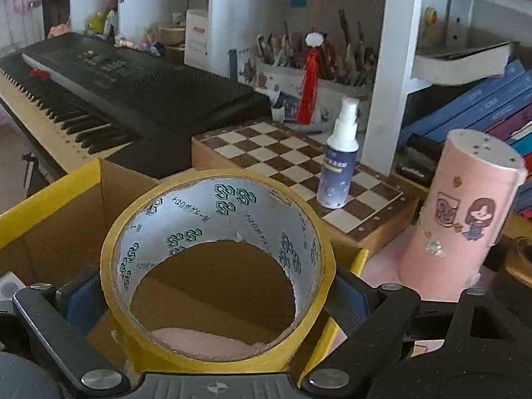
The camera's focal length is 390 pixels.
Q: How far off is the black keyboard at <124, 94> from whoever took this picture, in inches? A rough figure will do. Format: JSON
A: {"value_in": 27}
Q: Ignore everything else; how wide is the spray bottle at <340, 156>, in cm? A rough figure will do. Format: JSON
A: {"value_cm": 3}
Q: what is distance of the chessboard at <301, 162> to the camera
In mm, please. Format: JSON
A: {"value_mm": 489}
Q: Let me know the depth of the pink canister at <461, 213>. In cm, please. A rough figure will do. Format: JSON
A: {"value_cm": 29}
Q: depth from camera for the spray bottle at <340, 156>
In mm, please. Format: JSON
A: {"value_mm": 369}
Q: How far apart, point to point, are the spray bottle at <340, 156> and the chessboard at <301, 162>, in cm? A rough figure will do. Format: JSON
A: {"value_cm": 12}
